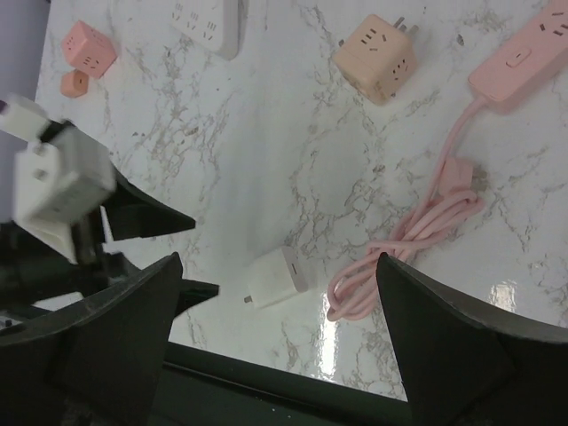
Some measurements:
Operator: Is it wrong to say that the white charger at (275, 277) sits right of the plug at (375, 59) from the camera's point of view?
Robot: yes
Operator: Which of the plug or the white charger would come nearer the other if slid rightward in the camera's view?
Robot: the white charger
